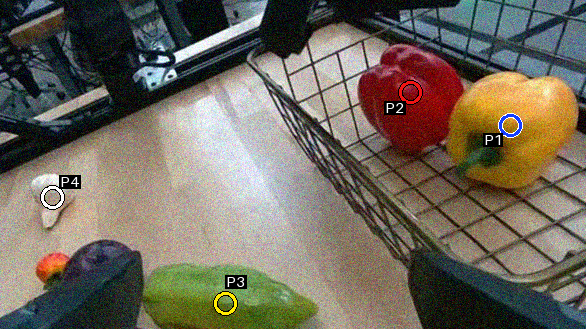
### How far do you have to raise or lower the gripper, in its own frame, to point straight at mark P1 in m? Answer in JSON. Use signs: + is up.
{"up_m": 0.009}

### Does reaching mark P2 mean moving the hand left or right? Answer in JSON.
{"estimate": "right"}

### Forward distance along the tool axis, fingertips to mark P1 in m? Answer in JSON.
{"estimate_m": 0.177}

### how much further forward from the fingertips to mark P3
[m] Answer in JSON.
{"estimate_m": 0.127}

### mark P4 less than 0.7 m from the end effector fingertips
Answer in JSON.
{"estimate": true}

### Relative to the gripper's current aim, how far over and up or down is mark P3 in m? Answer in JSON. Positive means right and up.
{"right_m": -0.019, "up_m": -0.099}

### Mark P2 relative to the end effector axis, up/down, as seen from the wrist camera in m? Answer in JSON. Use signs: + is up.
{"up_m": 0.024}

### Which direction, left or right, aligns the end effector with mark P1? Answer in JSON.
{"estimate": "right"}

